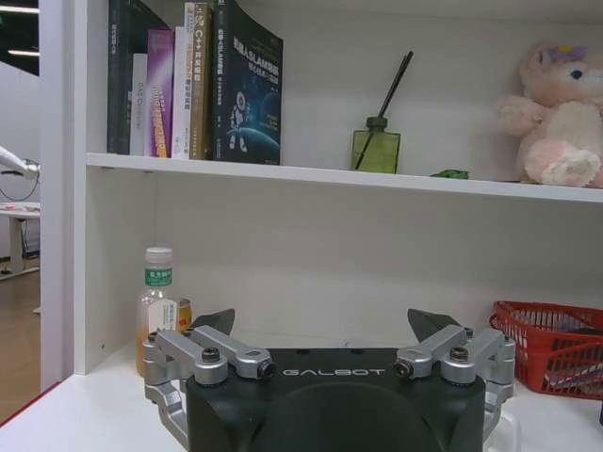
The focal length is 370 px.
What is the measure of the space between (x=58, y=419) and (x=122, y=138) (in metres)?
0.41

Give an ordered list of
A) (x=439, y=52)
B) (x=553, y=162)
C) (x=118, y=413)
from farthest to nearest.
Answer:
(x=439, y=52)
(x=553, y=162)
(x=118, y=413)

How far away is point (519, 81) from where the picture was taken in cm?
71.4

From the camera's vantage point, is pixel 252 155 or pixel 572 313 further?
pixel 572 313

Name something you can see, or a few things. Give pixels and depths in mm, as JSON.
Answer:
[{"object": "green-capped drink bottle", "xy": [157, 299], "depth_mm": 570}, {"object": "green reed diffuser", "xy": [377, 148], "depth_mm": 702}]

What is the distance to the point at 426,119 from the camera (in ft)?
2.40

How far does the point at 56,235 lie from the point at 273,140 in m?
0.52

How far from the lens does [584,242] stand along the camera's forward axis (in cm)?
74.3

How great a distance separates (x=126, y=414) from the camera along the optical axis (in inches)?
19.01

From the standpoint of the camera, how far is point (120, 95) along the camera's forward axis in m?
0.58

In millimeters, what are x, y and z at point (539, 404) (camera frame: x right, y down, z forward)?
(376, 275, 585)

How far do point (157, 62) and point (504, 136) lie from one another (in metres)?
0.64

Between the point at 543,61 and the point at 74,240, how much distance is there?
84.2cm

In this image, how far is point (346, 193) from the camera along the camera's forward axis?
0.75 meters

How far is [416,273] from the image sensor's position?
0.77 m

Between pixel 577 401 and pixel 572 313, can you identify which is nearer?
pixel 577 401

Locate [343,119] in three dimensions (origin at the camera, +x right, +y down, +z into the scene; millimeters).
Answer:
(81, -224, 737)

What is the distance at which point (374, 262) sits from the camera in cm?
76.7
